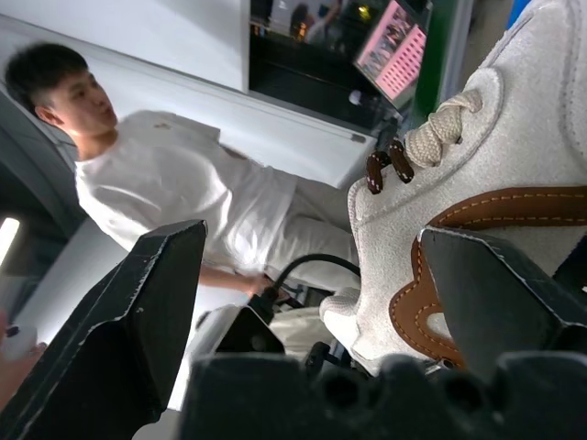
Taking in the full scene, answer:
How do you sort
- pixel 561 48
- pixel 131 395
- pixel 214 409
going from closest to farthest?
pixel 214 409
pixel 131 395
pixel 561 48

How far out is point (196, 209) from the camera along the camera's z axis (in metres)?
0.95

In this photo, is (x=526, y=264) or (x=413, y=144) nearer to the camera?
(x=526, y=264)

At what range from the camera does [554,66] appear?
0.289 feet

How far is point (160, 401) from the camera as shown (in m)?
0.07

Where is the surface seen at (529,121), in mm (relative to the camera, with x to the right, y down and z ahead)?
(61, -25, 92)

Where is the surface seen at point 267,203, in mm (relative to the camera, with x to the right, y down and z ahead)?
(-60, -41, 969)

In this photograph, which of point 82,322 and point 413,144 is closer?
point 82,322

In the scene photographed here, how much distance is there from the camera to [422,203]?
0.11 m

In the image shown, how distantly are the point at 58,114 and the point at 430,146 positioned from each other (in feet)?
3.35

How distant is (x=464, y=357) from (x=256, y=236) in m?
0.89

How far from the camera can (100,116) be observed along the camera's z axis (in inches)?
35.96

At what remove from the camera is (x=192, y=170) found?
3.136 ft

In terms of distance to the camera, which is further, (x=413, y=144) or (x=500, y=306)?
(x=413, y=144)

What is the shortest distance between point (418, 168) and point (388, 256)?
3.0 cm

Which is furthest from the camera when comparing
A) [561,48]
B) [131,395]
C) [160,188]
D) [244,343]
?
[160,188]

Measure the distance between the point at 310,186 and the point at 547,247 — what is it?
91.0cm

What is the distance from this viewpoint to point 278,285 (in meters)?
0.24

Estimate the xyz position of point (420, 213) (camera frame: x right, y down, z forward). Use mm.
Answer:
(41, -2, 113)

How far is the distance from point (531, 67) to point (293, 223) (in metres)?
0.88

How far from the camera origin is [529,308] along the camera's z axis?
65mm

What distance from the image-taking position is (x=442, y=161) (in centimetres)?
10.9
